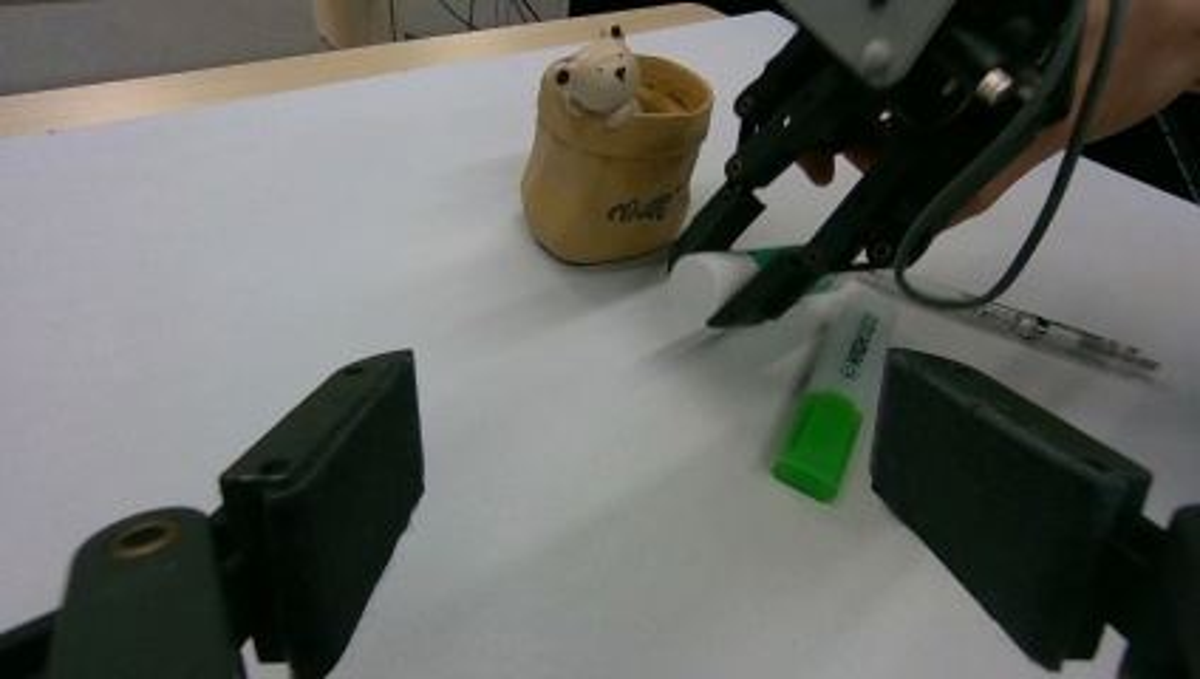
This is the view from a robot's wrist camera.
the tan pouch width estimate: 2.9 inches.
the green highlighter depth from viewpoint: 9.5 inches.
